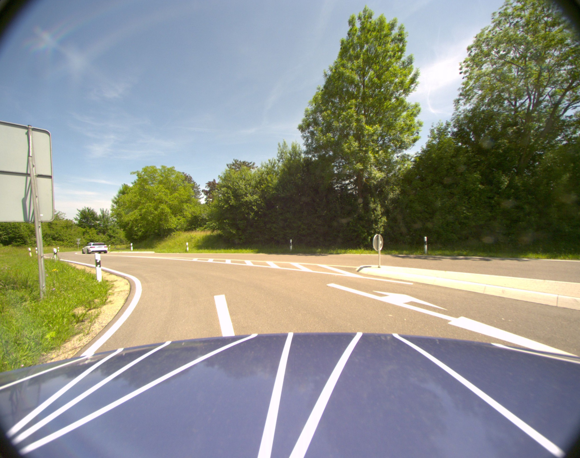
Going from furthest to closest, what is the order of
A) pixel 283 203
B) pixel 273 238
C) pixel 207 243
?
pixel 207 243 > pixel 273 238 > pixel 283 203

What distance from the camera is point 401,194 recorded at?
15809mm

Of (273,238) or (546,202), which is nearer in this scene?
(546,202)

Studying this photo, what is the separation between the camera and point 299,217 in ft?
63.5

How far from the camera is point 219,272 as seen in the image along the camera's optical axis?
880cm

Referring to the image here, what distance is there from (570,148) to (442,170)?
6.49 metres

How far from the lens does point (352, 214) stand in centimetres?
1690

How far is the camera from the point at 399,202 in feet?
48.9

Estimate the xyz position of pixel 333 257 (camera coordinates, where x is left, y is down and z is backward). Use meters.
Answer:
(-2.69, 1.65, -12.84)

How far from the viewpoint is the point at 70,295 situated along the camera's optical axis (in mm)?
5498

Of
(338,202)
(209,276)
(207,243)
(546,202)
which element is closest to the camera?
(209,276)

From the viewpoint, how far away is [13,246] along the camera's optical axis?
3551 cm

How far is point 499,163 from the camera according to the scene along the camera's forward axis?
12350mm

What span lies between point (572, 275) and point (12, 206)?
16.6 metres

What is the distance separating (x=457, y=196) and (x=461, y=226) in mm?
1956

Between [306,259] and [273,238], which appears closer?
[306,259]

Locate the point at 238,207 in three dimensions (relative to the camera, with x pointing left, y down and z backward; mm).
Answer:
(5446, -2403, -20956)

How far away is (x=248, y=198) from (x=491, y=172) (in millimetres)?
19564

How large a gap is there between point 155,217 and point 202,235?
6764 mm

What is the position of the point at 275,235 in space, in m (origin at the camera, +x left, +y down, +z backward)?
(1.56, 0.37, -19.98)

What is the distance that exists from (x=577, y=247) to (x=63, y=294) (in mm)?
21576

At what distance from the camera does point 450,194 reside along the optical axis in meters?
13.7

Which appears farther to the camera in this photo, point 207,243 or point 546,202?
point 207,243
